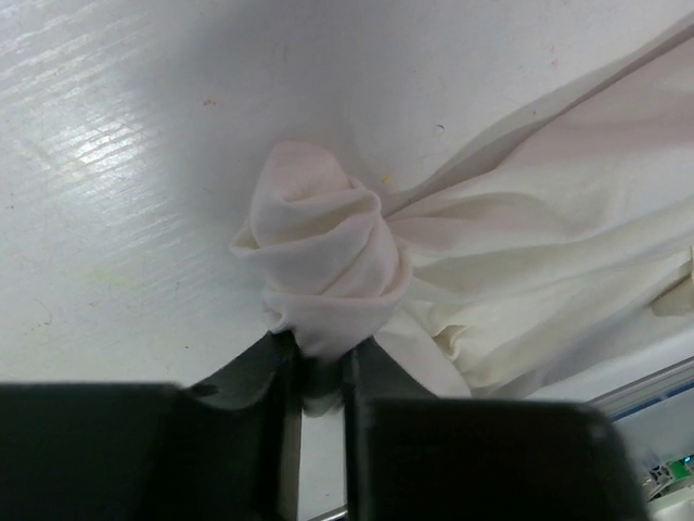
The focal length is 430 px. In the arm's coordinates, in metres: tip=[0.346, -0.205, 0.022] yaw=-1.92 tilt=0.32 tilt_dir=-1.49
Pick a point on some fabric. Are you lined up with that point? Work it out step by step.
Fabric: pixel (504, 266)
Going straight down, the gripper lands at: (320, 288)
Error right in the picture: about 0.064 m
Error up in the picture: about 0.011 m
Picture right, in the arm's axes = (cos(yaw), sin(yaw)) = (cos(-1.92), sin(-1.92)) = (-0.342, -0.940)
Picture up, in the arm's axes = (-sin(yaw), cos(yaw)) = (0.940, -0.342)
Move = error right * picture right + error up * picture up = 0.064 * (-0.342, -0.940) + 0.011 * (0.940, -0.342) = (-0.012, -0.064) m
Target = tip + move = (0.346, -0.205) + (-0.012, -0.064) = (0.334, -0.269) m
Distance to move = sqrt((-0.012)^2 + (-0.064)^2) = 0.065 m
Lined up (within 0.02 m)? 0.065 >= 0.02, so no
